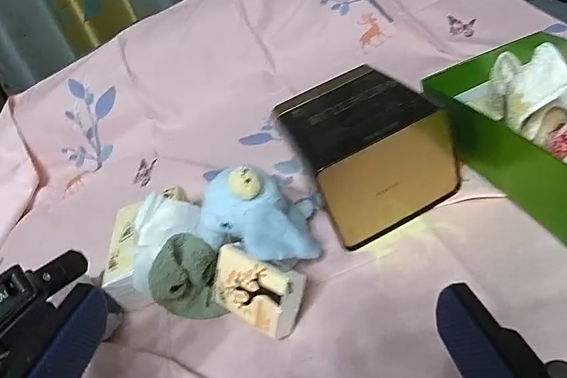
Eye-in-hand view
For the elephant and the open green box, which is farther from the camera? Of the elephant and the open green box, the camera is farther from the elephant.
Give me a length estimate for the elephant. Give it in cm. Based on the photo, the length of the elephant is estimated at 9.6 cm.
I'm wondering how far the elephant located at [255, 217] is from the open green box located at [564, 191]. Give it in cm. Going straight from the open green box to the elephant covers 23.3 cm.
